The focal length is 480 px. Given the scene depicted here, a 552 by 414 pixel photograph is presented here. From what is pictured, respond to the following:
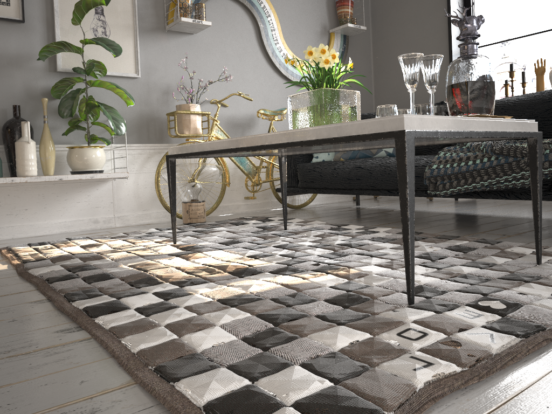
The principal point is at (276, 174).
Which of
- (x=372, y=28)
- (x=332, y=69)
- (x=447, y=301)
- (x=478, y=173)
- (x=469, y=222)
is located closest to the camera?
(x=447, y=301)

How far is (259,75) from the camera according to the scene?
424cm

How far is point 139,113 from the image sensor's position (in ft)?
11.7

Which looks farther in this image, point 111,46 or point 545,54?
point 545,54

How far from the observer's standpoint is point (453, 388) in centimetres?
78

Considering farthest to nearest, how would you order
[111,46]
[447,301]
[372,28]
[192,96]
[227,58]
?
[372,28] > [227,58] > [192,96] > [111,46] > [447,301]

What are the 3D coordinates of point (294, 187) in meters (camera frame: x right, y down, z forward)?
(0.14, 0.10, 3.65)

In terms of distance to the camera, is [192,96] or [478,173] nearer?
[478,173]

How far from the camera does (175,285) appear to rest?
5.04 feet

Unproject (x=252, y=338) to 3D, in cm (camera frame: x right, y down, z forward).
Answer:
(-5, 35, 103)

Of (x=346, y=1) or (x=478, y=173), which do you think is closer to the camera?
(x=478, y=173)

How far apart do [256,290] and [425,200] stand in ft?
11.3

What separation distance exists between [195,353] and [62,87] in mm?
2715

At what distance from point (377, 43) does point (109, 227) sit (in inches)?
130

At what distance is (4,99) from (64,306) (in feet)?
7.23

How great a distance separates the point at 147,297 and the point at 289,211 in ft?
8.95

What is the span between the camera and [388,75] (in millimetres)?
4950

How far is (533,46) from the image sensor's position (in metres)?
33.4

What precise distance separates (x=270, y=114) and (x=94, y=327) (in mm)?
2993

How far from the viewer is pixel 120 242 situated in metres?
2.53

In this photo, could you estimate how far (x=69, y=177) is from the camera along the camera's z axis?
118 inches

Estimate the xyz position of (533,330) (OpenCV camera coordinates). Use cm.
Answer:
(54, 33, 100)

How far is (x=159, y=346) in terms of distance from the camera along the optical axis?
100cm
